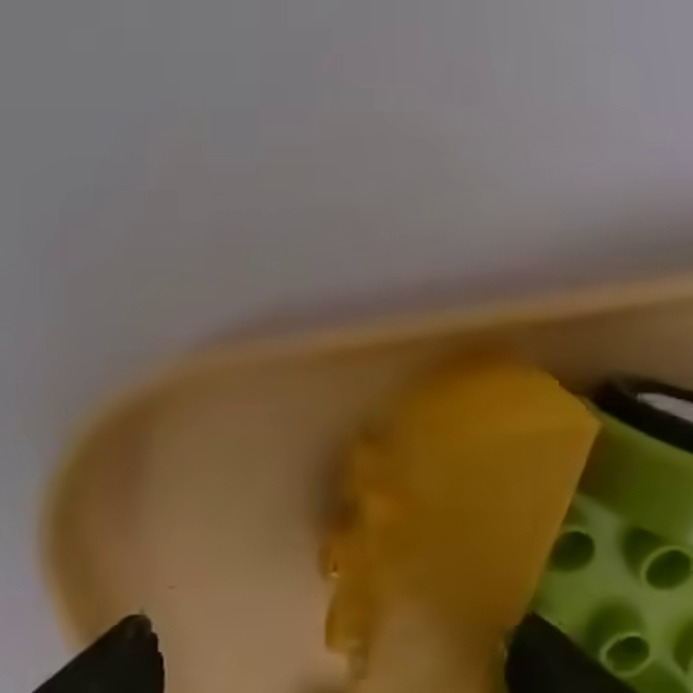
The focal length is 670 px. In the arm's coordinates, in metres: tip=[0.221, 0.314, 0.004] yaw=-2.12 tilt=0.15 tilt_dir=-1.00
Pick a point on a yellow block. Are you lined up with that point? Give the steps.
Yellow block: at (459, 542)
Going straight down, the gripper lands at: (325, 594)
Gap right in the image: about 0.018 m
Gap up in the image: about 0.017 m
Image right, in the arm's axes = (cos(yaw), sin(yaw)) = (cos(-2.12), sin(-2.12)) = (-0.522, -0.853)
Image up, in the arm's axes = (-sin(yaw), cos(yaw)) = (0.853, -0.522)
Move = gap right * image right + gap up * image up = 0.018 * (-0.522, -0.853) + 0.017 * (0.853, -0.522) = (0.005, -0.024) m
Target = tip + move = (0.221, 0.314) + (0.005, -0.024) = (0.226, 0.290) m
Distance to move = sqrt(0.005^2 + (-0.024)^2) = 0.025 m
Lined up (within 0.02 m)? 0.025 >= 0.02, so no
